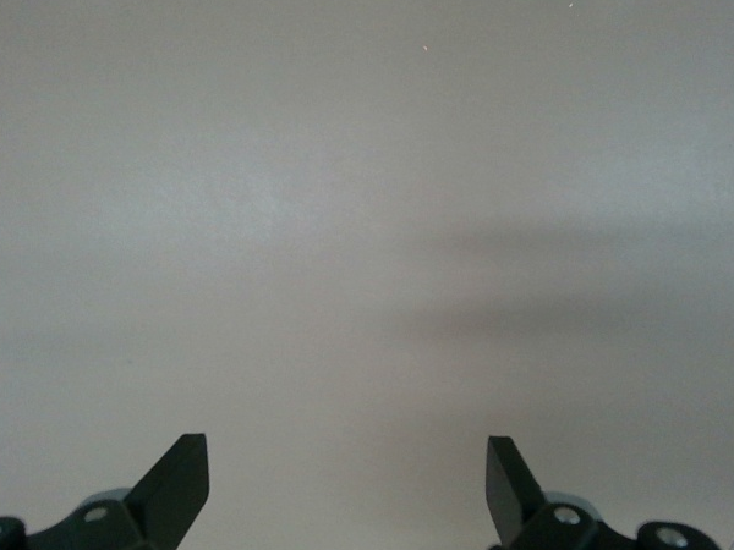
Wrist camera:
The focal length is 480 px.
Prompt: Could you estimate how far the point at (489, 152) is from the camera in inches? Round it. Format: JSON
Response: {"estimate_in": 20}

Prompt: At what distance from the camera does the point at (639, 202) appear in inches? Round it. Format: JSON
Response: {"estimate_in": 20}

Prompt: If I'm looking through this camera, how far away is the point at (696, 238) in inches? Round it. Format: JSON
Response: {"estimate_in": 20}

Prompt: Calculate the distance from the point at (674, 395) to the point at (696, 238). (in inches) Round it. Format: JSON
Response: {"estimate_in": 7}

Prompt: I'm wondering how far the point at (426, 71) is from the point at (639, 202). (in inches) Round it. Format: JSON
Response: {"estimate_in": 10}

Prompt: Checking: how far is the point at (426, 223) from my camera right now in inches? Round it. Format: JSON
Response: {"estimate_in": 20}

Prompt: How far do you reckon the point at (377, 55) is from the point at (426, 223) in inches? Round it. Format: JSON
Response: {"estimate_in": 7}

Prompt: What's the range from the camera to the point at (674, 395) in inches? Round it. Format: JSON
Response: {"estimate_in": 21}

